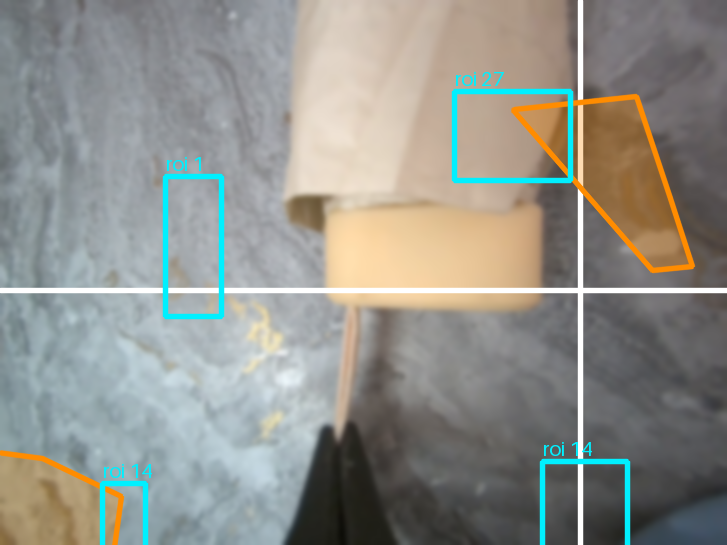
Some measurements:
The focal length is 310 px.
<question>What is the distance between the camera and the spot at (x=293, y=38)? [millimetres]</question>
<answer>The depth is 112 millimeters.</answer>
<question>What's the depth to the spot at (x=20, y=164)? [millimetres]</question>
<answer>Around 140 millimeters.</answer>
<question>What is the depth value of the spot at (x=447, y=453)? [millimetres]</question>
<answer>95 millimeters or so.</answer>
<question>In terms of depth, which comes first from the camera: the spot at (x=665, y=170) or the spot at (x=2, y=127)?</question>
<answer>Pretty sure it's the spot at (x=665, y=170).</answer>
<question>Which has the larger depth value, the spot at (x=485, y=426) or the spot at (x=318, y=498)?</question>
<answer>The spot at (x=485, y=426) lies farther out.</answer>
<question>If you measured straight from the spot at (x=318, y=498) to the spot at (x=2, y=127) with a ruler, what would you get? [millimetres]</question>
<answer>Best guess: 226 millimeters.</answer>
